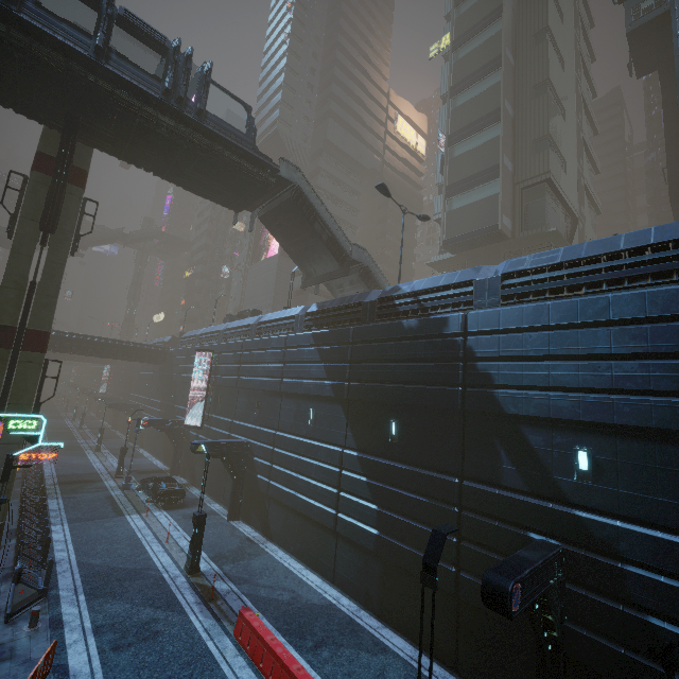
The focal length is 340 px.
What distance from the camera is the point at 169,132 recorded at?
16.5 m

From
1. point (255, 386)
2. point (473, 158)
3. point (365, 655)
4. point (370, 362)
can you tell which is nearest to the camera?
point (365, 655)

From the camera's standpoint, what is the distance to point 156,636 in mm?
11281

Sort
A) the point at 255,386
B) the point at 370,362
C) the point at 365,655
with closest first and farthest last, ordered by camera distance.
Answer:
1. the point at 365,655
2. the point at 370,362
3. the point at 255,386

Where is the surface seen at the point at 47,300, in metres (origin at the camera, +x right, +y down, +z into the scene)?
(-14.77, -1.96, 17.16)

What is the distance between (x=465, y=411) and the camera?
1238cm

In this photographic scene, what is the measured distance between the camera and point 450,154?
3594 centimetres

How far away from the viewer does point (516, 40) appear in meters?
35.5

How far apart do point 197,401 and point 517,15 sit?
51.3m

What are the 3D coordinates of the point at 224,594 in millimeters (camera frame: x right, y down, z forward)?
(-4712, 10446, 13898)

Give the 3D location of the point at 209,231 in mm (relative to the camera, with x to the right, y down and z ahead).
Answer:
(-26605, -22045, 69500)

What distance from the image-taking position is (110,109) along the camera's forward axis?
50.5 ft

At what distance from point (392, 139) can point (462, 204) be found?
116ft

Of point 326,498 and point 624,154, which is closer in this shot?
point 326,498

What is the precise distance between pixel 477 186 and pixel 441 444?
2891 centimetres

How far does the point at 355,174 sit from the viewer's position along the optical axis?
55.2 meters

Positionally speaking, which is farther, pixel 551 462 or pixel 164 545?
pixel 164 545

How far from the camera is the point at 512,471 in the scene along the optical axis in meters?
10.7

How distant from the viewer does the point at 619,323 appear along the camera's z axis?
30.7 feet

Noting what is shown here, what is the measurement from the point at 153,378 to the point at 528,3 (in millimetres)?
59031

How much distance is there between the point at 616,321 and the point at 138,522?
2488cm

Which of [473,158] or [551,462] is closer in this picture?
[551,462]

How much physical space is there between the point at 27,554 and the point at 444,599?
16.8m
